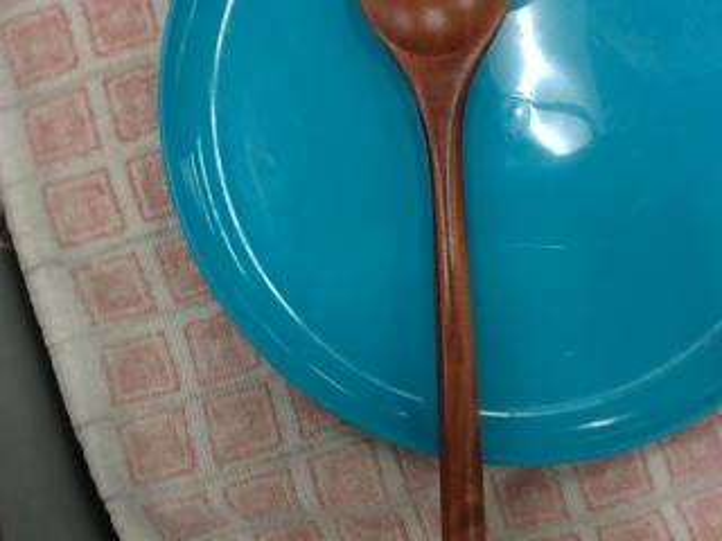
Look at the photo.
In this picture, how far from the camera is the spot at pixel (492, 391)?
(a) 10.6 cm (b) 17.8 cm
(b)
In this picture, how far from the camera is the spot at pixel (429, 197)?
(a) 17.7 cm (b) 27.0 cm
(a)
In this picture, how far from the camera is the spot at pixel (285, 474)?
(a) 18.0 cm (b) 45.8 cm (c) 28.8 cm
(a)
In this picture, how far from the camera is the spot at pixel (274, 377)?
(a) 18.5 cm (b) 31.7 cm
(a)
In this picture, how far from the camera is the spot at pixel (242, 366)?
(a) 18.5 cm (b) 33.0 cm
(a)
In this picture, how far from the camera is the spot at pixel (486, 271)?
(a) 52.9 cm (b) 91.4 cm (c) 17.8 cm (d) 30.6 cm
(c)
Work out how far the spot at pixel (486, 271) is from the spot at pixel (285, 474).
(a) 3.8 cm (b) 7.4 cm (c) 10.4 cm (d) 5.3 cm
(b)
